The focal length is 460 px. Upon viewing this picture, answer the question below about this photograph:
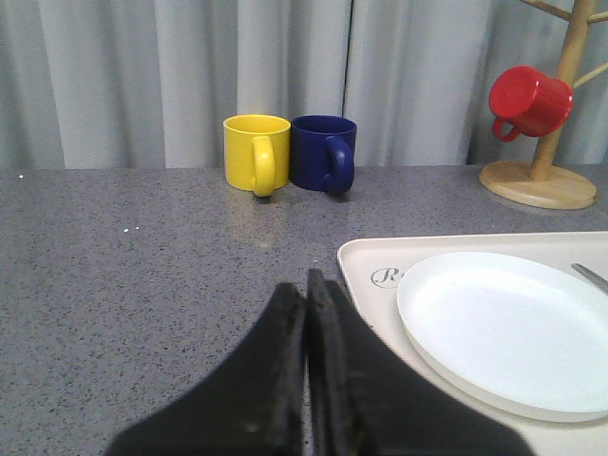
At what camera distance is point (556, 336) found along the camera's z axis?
380mm

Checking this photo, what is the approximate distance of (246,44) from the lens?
0.615 m

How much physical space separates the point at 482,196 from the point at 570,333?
279 mm

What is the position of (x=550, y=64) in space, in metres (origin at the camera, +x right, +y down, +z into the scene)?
(0.351, -0.204, 0.672)

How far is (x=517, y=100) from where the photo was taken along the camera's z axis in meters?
0.555

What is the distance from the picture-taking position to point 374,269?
462mm

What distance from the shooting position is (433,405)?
0.215 feet

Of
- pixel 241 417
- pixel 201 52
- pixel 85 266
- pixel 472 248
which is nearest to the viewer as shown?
pixel 241 417

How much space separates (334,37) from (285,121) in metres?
0.128

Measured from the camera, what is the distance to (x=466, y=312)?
1.329 ft

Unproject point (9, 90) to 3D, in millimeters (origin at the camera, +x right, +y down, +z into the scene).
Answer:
(-402, -158, 640)

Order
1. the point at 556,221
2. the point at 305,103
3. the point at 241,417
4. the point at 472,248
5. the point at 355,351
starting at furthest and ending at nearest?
the point at 305,103
the point at 556,221
the point at 472,248
the point at 355,351
the point at 241,417

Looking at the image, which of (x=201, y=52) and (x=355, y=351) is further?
(x=201, y=52)

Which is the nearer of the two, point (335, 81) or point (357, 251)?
point (357, 251)

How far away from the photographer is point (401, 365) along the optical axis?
0.078m

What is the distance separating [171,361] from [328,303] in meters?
0.273

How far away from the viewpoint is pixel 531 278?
439 millimetres

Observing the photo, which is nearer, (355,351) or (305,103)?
(355,351)

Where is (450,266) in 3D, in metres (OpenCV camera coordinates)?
(0.141, 0.057, 0.450)

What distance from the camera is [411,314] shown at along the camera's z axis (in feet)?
1.294

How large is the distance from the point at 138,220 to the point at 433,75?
447 mm

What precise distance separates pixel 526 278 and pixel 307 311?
388mm

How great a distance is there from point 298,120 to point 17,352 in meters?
0.441
